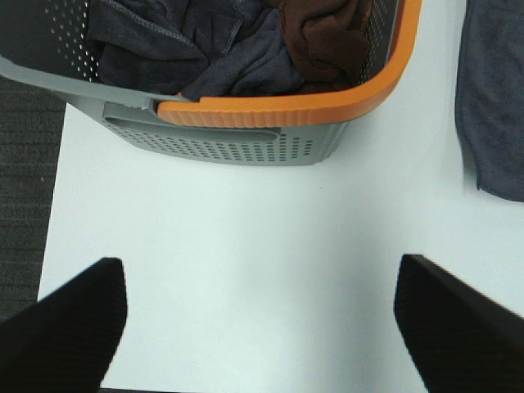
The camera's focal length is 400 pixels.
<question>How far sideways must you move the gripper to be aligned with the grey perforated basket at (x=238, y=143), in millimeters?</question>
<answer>left 14</answer>
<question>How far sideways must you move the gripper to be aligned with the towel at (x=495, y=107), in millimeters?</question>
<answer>right 242</answer>
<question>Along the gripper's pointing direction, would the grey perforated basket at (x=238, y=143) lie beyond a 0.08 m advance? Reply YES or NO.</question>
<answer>YES</answer>
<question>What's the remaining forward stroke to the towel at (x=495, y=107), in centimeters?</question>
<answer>30.6</answer>
